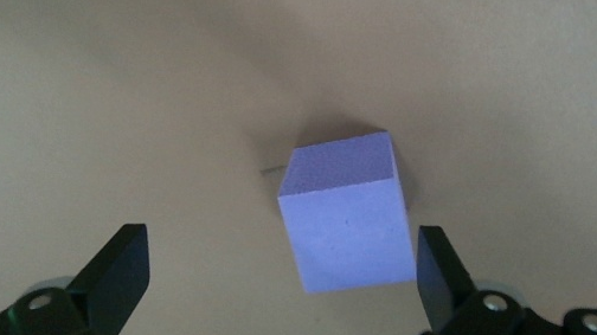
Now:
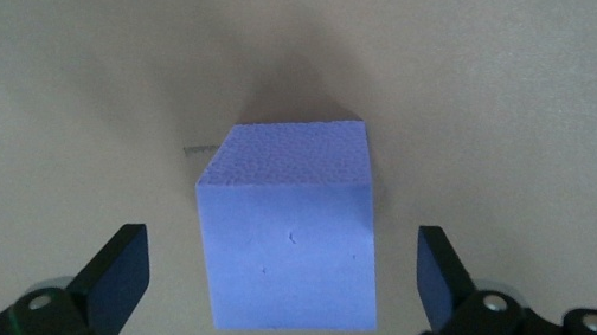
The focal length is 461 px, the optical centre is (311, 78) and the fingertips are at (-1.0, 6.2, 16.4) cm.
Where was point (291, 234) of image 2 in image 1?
[346, 221]
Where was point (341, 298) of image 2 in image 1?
[389, 260]
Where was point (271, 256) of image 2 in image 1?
[336, 237]
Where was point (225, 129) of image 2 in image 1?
[288, 153]
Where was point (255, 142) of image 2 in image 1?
[311, 160]
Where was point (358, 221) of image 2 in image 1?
[391, 206]
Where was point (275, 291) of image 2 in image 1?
[342, 261]
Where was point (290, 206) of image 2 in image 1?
[343, 202]
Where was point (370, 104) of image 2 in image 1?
[390, 119]
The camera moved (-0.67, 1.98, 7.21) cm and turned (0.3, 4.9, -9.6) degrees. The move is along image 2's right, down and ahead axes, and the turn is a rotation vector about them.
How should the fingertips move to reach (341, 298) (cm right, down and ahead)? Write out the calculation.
In image 1: (389, 260)
Lens distortion: small
Without the rotation = (389, 260) rotated by (-0.3, -4.9, 9.6) degrees = (318, 268)
Parallax in y = 268 − 298 = -30 px
Pixels from centre = 268 − 78 = 190 px
Depth = (focal length × move down − pixels from centre × move ahead) / parallax = (461 × 1.98 − 190 × 7.21) / (-30) = (912.78 − 1369.9) / (-30) = -457.12 / (-30) = 15.2 cm
Right of the camera = (x − centre x) × depth / focal length = (341 − 311) × 15.2 / 461 = 1.0 cm
Down from the camera = (y − centre y) × depth / focal length = (298 − 78) × 15.2 / 461 = 7.3 cm
Offset = (right, down, depth) − fingertips = (1.0, 7.3, 15.2) − (-1.0, 6.2, 16.4) = (2.0, 1.1, -1.2) cm
Between the fingers? maybe
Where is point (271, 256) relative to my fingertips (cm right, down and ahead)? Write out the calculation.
In image 1: (336, 237)
Lens distortion: small
Without the rotation = (336, 237) rotated by (-0.3, -4.9, 9.6) degrees = (270, 239)
Parallax in y = 239 − 256 = -17 px
Pixels from centre = 239 − 78 = 161 px
Depth = (focal length × move down − pixels from centre × move ahead) / parallax = (461 × 1.98 − 161 × 7.21) / (-17) = (912.78 − 1160.81) / (-17) = -248.03 / (-17) = 14.6 cm
Right of the camera = (x − centre x) × depth / focal length = (271 − 311) × 14.6 / 461 = -1.3 cm
Down from the camera = (y − centre y) × depth / focal length = (256 − 78) × 14.6 / 461 = 5.6 cm
Offset = (right, down, depth) − fingertips = (-1.3, 5.6, 14.6) − (-1.0, 6.2, 16.4) = (-0.3, -0.6, -1.8) cm
Between the fingers? yes
